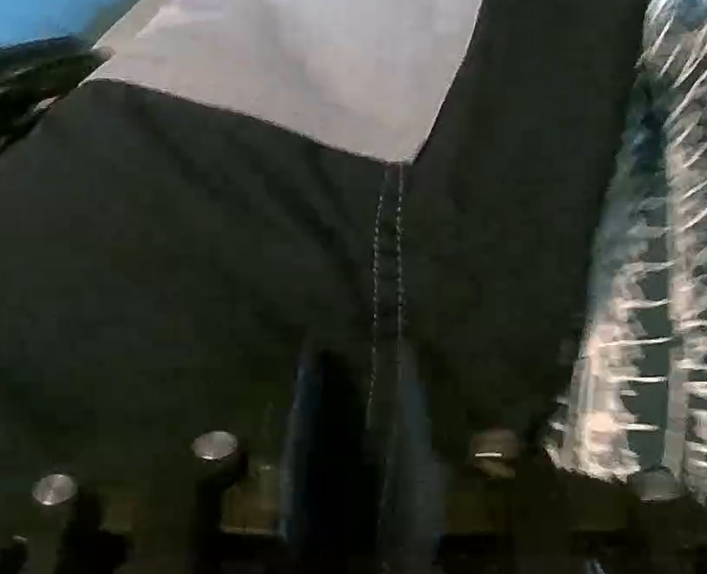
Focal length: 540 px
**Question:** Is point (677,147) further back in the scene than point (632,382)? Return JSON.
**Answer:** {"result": true}

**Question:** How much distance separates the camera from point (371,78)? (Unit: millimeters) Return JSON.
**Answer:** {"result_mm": 162}

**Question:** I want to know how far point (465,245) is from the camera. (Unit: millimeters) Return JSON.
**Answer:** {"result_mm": 128}

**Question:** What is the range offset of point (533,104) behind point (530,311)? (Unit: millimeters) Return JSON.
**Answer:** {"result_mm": 24}

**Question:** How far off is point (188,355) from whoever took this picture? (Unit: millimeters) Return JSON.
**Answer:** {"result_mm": 128}

